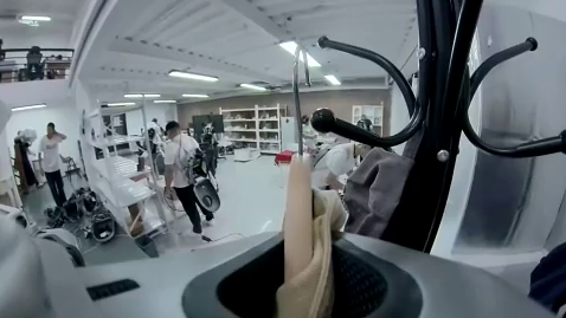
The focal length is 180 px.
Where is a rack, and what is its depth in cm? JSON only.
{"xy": [250, 128], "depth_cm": 515.2}
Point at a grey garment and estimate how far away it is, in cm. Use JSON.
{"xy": [375, 185], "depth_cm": 21.5}
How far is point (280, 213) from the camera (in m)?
2.857
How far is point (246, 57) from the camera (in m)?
3.469
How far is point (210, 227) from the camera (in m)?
2.366
